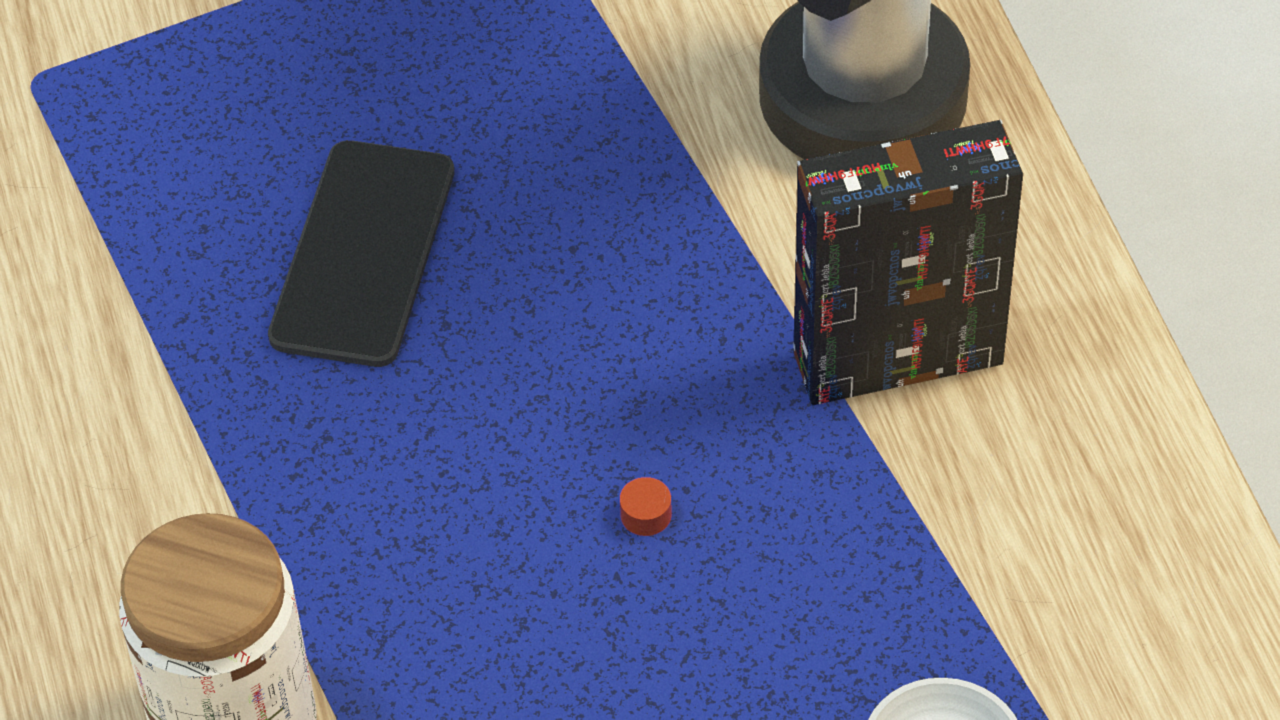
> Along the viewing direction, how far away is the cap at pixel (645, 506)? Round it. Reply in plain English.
The cap at pixel (645, 506) sits 1.7 meters from the camera.
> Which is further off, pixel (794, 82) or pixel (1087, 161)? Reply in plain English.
Comparing pixel (1087, 161) and pixel (794, 82), the more distant object is pixel (1087, 161).
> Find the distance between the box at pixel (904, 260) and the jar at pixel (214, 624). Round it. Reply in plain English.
distance from the box at pixel (904, 260) to the jar at pixel (214, 624) is roughly 0.4 meters
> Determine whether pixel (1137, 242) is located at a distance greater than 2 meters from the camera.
Yes.
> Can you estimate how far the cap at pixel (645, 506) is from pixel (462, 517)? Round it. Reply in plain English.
The Euclidean distance from pixel (462, 517) to the cap at pixel (645, 506) measures 0.1 meters.
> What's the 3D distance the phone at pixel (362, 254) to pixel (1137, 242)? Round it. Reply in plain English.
The distance of the phone at pixel (362, 254) from pixel (1137, 242) is about 1.0 meters.
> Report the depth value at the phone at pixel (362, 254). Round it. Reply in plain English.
The z-distance from the camera to the phone at pixel (362, 254) is 1.8 meters.
